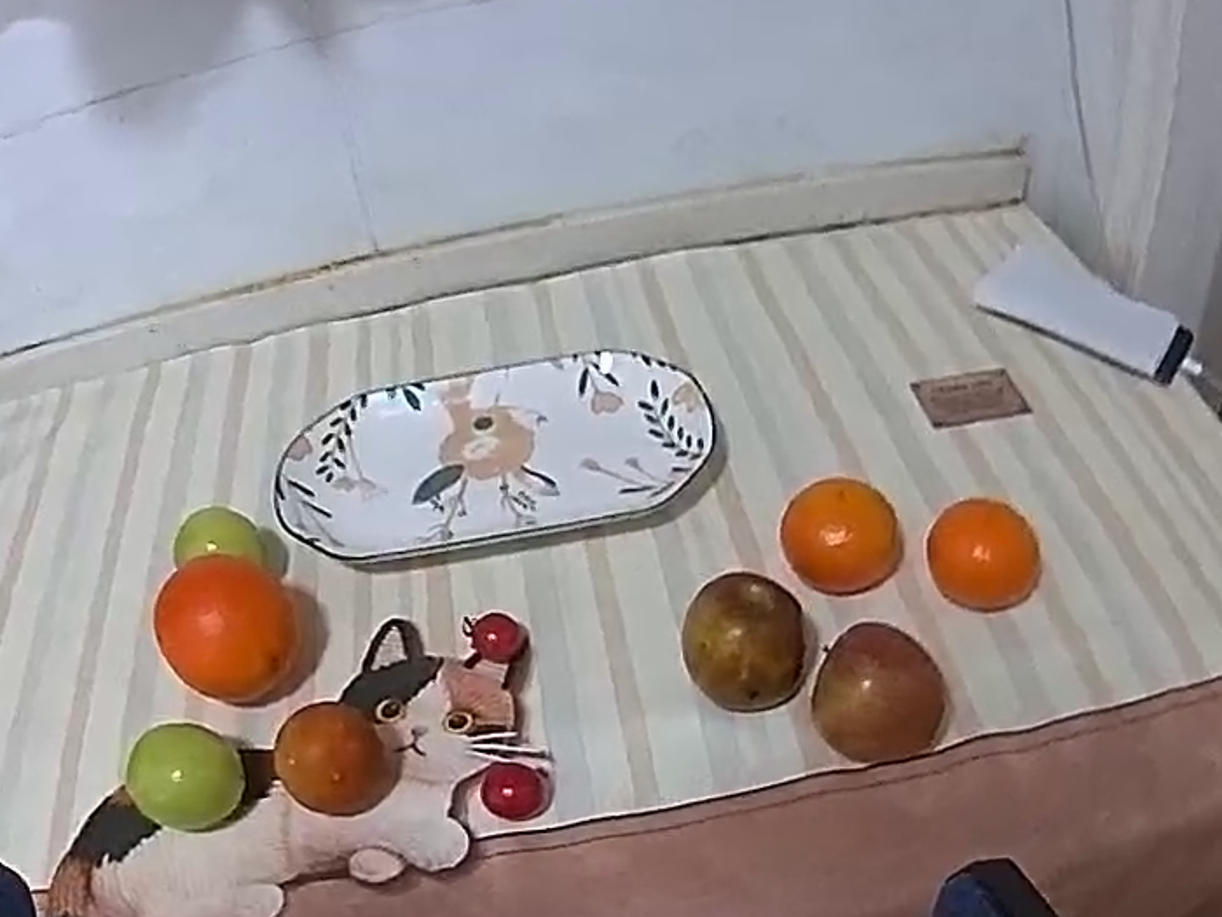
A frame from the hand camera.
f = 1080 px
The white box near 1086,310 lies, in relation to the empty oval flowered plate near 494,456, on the right side of it in the image.
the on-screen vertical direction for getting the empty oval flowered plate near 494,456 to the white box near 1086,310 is up
